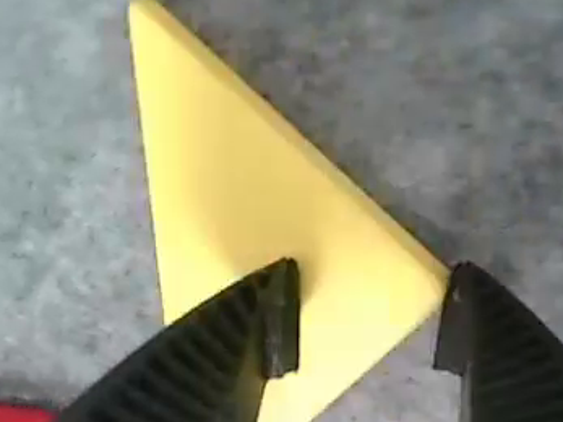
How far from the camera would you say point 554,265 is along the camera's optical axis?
0.368 ft

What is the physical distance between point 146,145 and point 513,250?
0.06 meters

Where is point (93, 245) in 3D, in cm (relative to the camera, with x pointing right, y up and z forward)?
(-3.1, -0.6, 12.8)

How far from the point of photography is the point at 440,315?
0.381ft

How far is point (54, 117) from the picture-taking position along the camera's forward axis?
121mm

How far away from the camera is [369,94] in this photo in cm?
10.9

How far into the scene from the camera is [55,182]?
125 mm

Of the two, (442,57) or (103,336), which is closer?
(442,57)

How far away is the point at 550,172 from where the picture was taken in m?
0.11

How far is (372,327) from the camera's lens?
0.12 metres

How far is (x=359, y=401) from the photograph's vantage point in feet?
0.42

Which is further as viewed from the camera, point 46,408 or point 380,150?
point 46,408

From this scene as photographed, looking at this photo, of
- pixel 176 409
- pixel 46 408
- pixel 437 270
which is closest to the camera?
pixel 176 409

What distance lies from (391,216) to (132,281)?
0.05m

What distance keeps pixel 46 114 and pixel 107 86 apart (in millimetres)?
12

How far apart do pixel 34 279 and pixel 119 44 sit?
4.5 centimetres

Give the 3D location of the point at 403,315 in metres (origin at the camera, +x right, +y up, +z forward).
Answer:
(0.019, -0.017, 0.117)

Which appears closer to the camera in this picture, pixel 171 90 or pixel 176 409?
pixel 176 409

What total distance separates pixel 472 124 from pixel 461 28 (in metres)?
0.01

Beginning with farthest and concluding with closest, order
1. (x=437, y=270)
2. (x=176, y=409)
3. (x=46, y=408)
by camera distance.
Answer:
(x=46, y=408) > (x=437, y=270) > (x=176, y=409)

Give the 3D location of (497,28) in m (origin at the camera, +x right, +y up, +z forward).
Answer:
(0.031, 0.026, 0.101)

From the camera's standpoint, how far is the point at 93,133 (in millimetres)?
121
